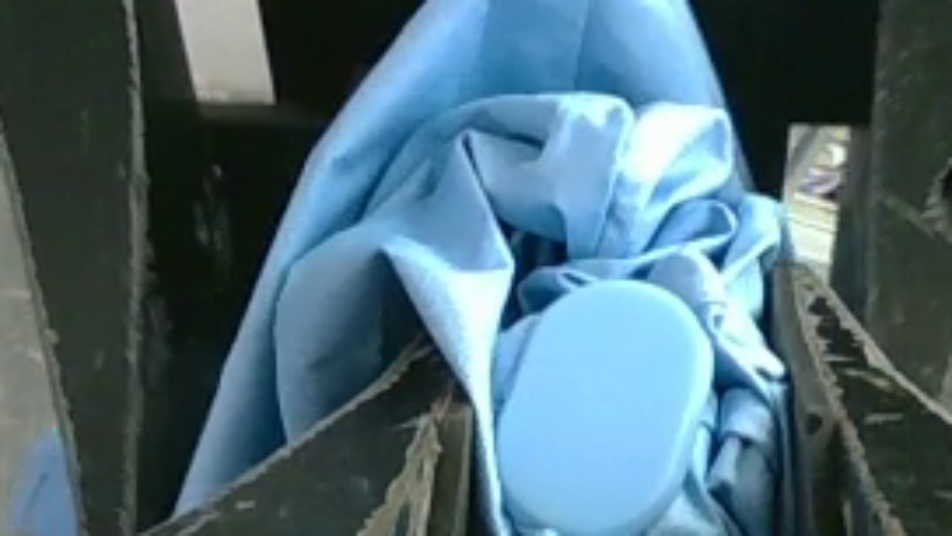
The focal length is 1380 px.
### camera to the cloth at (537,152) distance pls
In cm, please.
13.0cm.

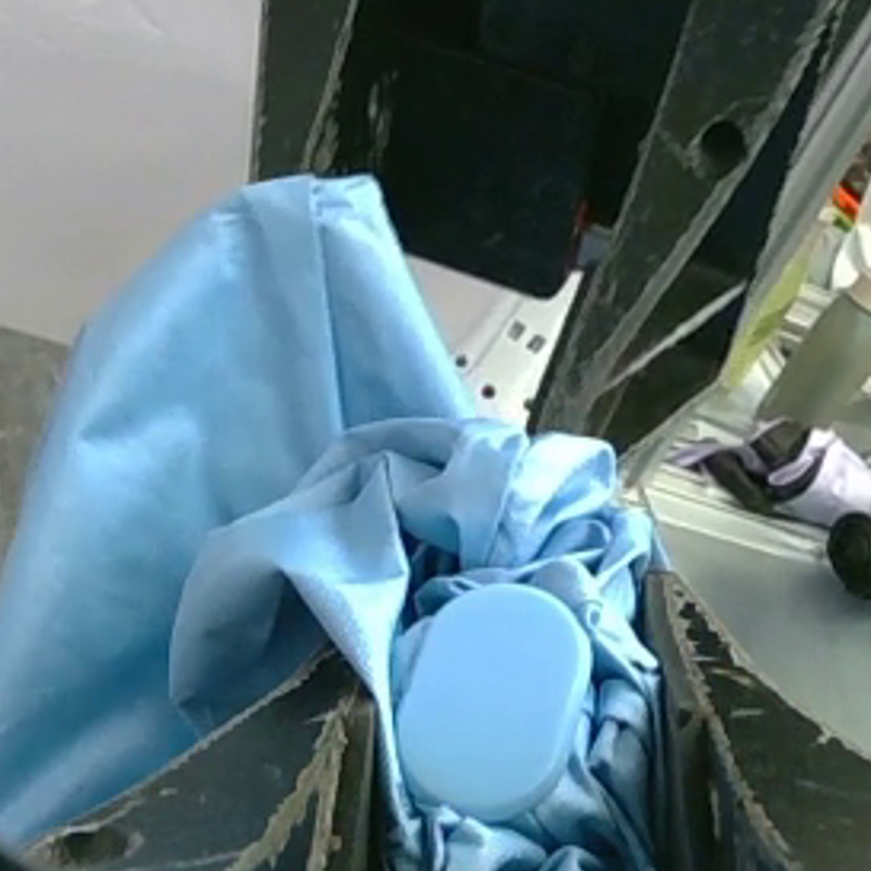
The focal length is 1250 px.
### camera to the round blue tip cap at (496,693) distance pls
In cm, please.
10.5cm.

